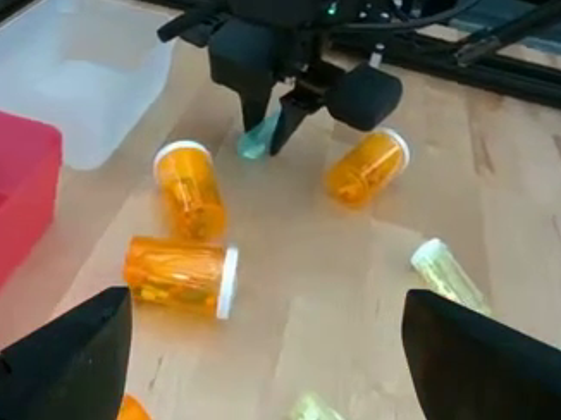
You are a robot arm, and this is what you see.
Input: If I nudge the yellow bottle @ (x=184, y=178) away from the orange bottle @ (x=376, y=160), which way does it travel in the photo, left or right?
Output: left
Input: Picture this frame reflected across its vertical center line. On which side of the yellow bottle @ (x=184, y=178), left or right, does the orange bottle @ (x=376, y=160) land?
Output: left
